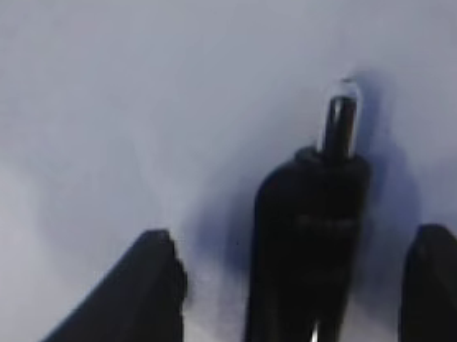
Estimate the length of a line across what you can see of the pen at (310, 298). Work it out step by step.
Physical size ≈ 1.4 cm
Opposite edges: (248, 288), (346, 304)
Size in the image = √((346 − 248)² + (304 − 288)²) = 99 px
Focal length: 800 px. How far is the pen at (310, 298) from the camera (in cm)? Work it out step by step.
Depth = focal length × physical size ÷ size in the image = 800 × 1.4 ÷ 99 = 11.3 cm
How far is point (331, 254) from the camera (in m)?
0.114
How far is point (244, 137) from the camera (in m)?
0.123
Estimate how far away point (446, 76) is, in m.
0.117
